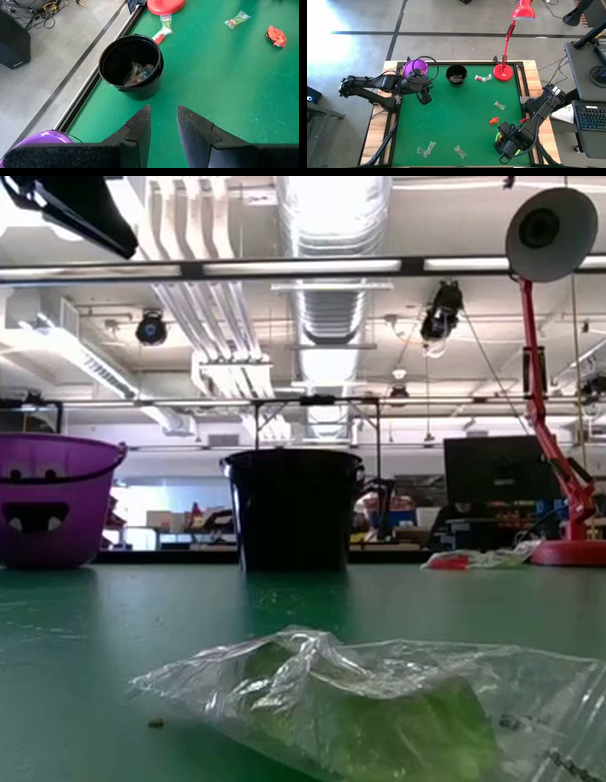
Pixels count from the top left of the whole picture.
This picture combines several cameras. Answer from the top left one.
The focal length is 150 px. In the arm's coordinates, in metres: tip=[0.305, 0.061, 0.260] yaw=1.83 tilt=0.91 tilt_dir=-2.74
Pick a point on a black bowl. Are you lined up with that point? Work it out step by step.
Black bowl: pixel (110, 60)
Spot straight below the gripper: (177, 156)
Error right in the image ≈ -0.150 m
Error up in the image ≈ 0.216 m
Image right, in the arm's axes = (cos(yaw), sin(yaw)) = (cos(1.83), sin(1.83)) = (-0.256, 0.967)
Image up, in the arm's axes = (-sin(yaw), cos(yaw)) = (-0.967, -0.256)
Move = error right × image right + error up × image up = -0.150 × (-0.256, 0.967) + 0.216 × (-0.967, -0.256) = (-0.170, -0.200) m
Goal = tip + move = (0.305, 0.061) + (-0.170, -0.200) = (0.135, -0.139) m
Length of the move = √((-0.170)² + (-0.200)²) = 0.262 m
Lined up (within 0.02 m)? 0.262 ≥ 0.02, so no
